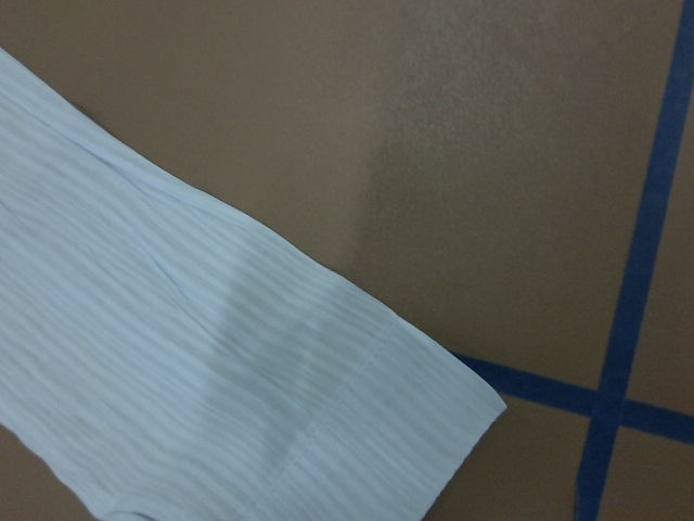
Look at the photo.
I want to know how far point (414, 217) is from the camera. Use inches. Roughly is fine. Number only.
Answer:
8
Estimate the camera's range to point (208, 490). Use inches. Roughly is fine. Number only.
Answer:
7
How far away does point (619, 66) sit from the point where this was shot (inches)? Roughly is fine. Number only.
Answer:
8
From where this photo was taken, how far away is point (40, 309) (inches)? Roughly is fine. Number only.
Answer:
8
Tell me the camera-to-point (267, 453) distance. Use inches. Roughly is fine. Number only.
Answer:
7
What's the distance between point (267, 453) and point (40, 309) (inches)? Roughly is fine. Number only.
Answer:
4
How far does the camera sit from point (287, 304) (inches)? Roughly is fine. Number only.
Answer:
8
